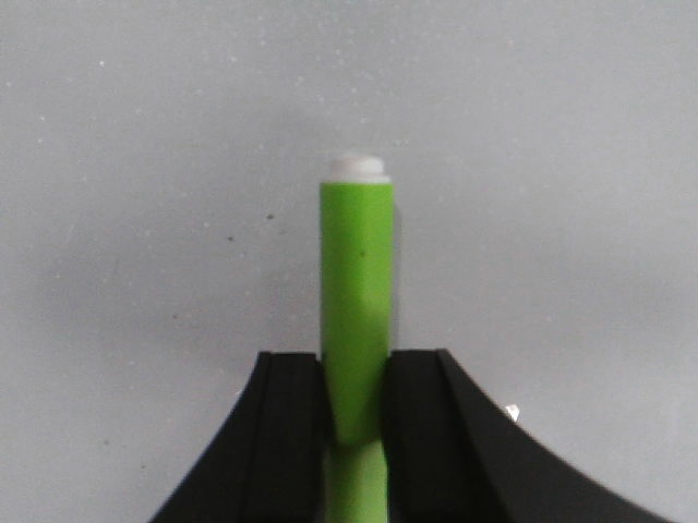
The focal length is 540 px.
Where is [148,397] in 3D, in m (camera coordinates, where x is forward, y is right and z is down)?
(0.131, -0.048, 0.036)

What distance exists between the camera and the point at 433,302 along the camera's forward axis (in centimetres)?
12.2

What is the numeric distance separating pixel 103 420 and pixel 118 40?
0.09 metres

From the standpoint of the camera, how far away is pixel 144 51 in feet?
0.40

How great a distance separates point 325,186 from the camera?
101mm

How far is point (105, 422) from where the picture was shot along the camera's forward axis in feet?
0.44

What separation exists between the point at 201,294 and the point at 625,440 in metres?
0.10

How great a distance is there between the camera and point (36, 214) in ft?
0.42

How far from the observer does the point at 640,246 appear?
117 mm

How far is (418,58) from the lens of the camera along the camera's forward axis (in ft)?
0.38

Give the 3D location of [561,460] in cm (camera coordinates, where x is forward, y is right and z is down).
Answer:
(7.8, 3.1, 3.0)

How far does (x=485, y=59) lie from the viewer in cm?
11.5

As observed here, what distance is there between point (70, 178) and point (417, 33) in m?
0.09

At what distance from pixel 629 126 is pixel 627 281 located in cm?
3.3

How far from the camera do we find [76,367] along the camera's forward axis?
0.13m

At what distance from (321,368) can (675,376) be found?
7.9 centimetres

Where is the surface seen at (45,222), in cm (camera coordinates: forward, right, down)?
(12.8, -7.1, -0.6)

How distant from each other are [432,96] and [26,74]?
0.302ft
